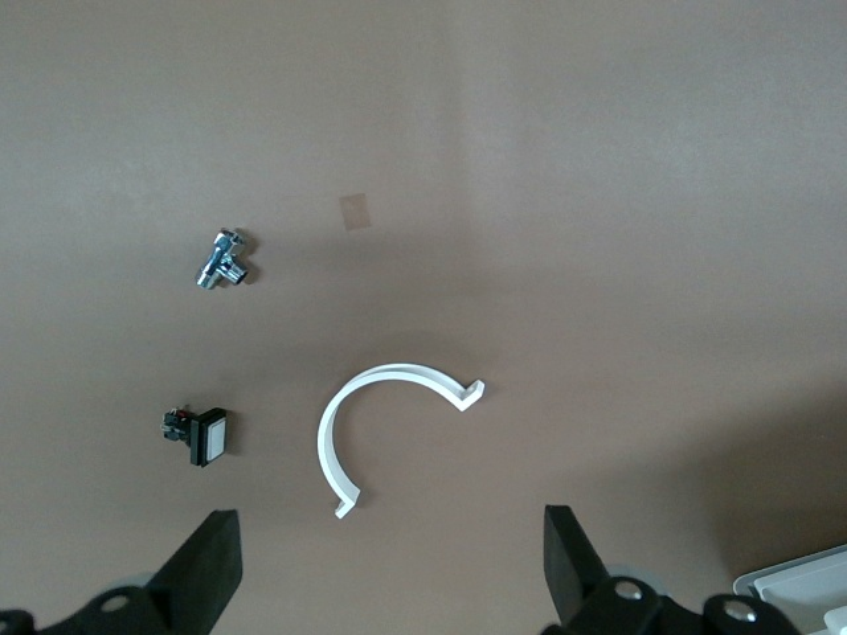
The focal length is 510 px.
With respect to the gripper, is the metal fitting @ (221, 265) located on the left or on the right? From what I can see, left.
Would a 10 inches advance of the TCP along its approach vector fall short of the metal fitting @ (221, 265)? (Y/N) Y.
In the wrist-mounted camera's picture, how far above or below the tool's aim does the metal fitting @ (221, 265) appear? Offset is 3.5 inches up.
